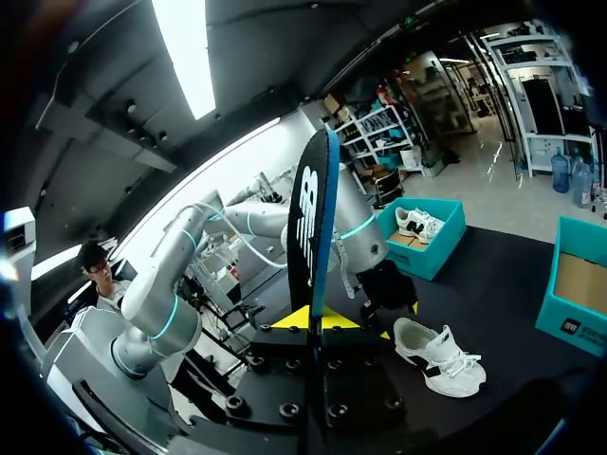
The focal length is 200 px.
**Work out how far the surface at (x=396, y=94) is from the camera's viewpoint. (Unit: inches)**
That's 98.5 in.

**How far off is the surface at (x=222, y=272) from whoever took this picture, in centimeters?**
Roughly 268.4 cm.

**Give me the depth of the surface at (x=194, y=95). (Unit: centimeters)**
The surface at (x=194, y=95) sits about 130.0 cm away.

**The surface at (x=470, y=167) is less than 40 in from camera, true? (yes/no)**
No

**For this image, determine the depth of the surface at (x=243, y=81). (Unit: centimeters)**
About 292.8 cm from the camera.

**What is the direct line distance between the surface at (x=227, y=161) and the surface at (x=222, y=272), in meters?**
Close to 2.782 m.

